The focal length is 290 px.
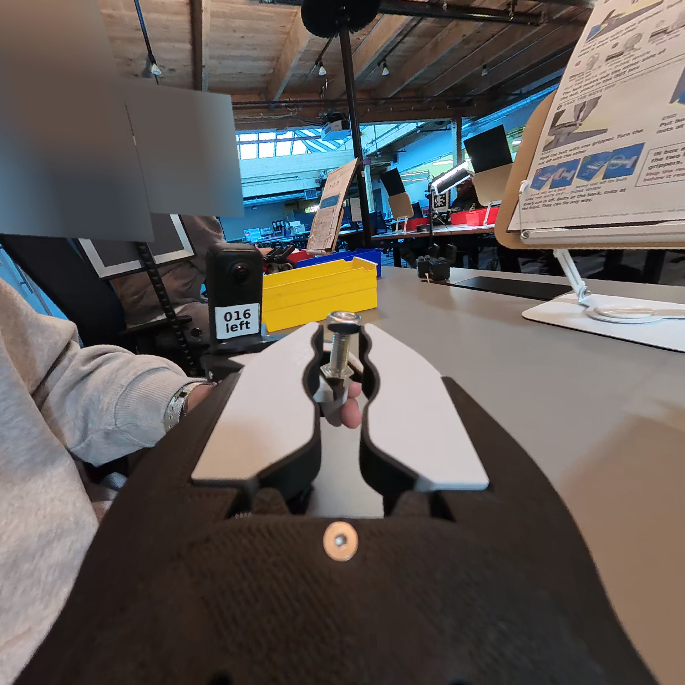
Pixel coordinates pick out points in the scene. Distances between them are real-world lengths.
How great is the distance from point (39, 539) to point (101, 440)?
0.10m

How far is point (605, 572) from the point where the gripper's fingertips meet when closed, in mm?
204

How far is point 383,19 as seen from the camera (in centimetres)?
388.6

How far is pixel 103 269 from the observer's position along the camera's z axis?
0.70 metres

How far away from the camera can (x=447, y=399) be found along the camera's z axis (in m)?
0.09

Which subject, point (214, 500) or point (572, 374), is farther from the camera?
point (572, 374)

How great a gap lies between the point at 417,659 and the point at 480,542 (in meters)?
0.02

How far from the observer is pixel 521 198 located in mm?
455

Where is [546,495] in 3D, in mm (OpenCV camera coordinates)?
(44, 33, 63)

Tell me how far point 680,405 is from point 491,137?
6.830ft

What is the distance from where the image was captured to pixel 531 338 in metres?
0.43

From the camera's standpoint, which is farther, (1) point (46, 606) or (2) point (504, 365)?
(2) point (504, 365)

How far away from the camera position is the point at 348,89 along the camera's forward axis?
5.102 feet

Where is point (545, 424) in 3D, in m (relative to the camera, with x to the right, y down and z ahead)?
(0.192, 0.077, 0.272)

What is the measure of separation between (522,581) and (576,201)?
0.50 metres

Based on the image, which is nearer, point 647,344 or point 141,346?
point 647,344

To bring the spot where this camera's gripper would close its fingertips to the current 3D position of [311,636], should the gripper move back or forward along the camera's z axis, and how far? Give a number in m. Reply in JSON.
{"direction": "back", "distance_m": 0.105}

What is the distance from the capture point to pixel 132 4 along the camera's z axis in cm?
306.9

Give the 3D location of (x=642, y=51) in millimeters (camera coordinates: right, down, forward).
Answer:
(366, -355, 351)

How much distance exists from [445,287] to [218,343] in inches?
26.21

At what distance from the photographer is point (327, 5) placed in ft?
4.62

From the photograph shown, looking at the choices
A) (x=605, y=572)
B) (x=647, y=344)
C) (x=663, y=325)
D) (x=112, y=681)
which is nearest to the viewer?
(x=112, y=681)

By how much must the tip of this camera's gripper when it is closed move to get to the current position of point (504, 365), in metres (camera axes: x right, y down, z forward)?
(0.211, 0.037, 0.228)

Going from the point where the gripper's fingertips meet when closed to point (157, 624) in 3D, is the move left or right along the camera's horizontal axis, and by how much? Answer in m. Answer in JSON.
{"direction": "left", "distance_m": 0.026}

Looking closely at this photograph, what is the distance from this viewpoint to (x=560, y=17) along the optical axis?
4.17 metres

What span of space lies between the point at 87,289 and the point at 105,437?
897mm

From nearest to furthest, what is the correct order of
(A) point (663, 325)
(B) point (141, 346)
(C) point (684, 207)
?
(C) point (684, 207)
(A) point (663, 325)
(B) point (141, 346)
